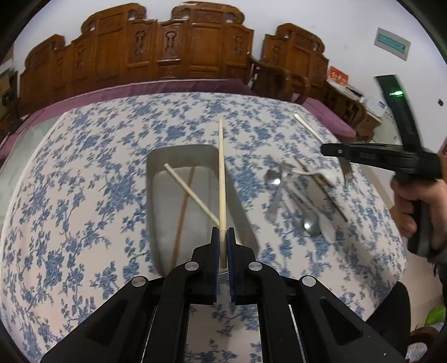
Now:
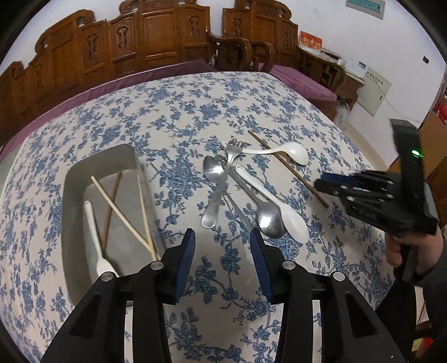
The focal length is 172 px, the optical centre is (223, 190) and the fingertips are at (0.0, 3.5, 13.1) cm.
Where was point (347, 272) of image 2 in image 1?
[358, 270]
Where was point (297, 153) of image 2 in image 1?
[329, 177]
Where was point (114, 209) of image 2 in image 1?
[194, 197]
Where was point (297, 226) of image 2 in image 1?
[328, 231]
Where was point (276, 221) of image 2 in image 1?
[315, 225]
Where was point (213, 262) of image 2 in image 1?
[274, 248]
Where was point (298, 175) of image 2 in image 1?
[328, 195]
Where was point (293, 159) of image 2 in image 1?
[326, 181]
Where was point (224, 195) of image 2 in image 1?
[280, 201]
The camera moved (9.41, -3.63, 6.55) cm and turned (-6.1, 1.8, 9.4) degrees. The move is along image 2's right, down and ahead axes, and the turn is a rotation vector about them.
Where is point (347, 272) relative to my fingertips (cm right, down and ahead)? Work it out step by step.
In image 1: (358, 270)
Lens distortion: large, but it mostly cancels out here
Corrected for the turn = (358, 270) rotated by (6.1, -1.8, -9.4) degrees = (354, 226)
Disparity in y = 226 - 272 = -46 px
Pixels from centre = 226 - 190 = 36 px
Depth = (focal length * move down - pixels from centre * move ahead) / disparity = (172 * (-3.63) - 36 * 6.55) / (-46) = (-624.36 - 235.8) / (-46) = -860.16 / (-46) = 18.7 cm
Right of the camera: about 18.7 cm
Down from the camera: about 12.4 cm
Offset = (right, down, depth) - fingertips = (18.7, 12.4, 18.7) - (0.0, 3.5, 13.1) = (18.7, 8.9, 5.6) cm
Between the fingers? no
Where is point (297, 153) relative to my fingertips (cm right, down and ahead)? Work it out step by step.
In image 1: (329, 177)
Lens distortion: too large to triangulate
Depth by eye: about 28.6 cm
Right of the camera: about 13.4 cm
Down from the camera: about -6.7 cm
Offset = (right, down, depth) - fingertips = (13.4, -6.7, 28.6) - (0.0, 3.5, 13.1) = (13.4, -10.2, 15.5) cm
Between the fingers? no
